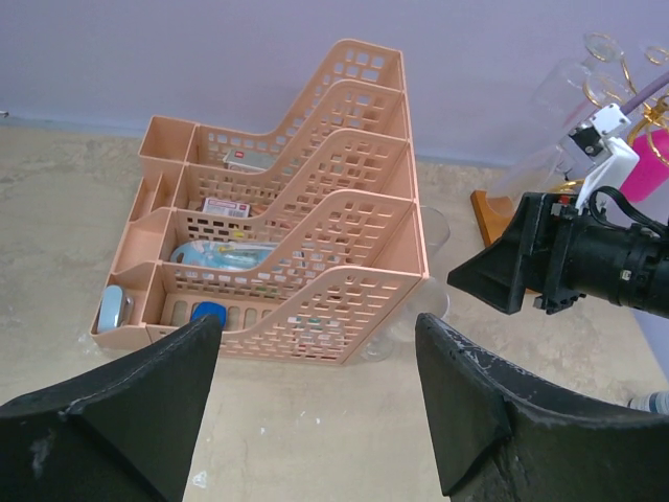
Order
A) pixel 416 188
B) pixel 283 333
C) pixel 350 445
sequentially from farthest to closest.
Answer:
pixel 350 445, pixel 283 333, pixel 416 188

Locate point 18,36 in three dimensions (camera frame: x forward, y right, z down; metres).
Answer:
(0.552, -0.440, -0.299)

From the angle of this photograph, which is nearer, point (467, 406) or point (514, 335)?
point (467, 406)

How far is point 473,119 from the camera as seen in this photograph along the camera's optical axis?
0.790 metres

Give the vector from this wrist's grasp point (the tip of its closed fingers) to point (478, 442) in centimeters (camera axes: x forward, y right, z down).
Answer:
(-6.3, 3.7, 1.5)

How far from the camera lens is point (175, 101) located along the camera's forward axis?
672 mm

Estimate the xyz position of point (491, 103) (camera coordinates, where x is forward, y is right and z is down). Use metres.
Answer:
(0.759, 0.286, -0.284)

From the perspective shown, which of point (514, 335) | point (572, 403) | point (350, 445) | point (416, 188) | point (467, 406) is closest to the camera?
point (572, 403)

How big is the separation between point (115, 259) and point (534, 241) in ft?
1.594

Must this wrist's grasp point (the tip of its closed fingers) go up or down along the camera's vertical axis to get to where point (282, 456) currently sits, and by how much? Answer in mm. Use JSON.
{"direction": "down", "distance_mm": 222}

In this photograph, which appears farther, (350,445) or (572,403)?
(350,445)

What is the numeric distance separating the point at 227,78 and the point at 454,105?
0.407 meters

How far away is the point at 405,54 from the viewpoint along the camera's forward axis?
25.63 inches

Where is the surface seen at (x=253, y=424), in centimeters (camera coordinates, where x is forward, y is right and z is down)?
(50.4, -10.7, 21.1)

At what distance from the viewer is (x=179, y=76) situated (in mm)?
633

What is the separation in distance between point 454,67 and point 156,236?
0.548m

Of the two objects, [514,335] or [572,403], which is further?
[514,335]

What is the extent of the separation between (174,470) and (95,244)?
0.558 m

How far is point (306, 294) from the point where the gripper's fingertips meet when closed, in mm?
227

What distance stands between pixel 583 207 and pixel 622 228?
3.2 cm

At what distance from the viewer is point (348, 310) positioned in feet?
1.329

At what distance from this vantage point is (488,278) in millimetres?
357

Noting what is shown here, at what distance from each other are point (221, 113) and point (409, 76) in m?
0.330

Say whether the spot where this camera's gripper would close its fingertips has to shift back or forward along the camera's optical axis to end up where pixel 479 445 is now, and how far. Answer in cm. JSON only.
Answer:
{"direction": "back", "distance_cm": 6.4}

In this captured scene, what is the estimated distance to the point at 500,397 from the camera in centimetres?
7.5

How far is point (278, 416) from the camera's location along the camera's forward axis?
0.516m

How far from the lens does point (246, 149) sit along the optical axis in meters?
0.647
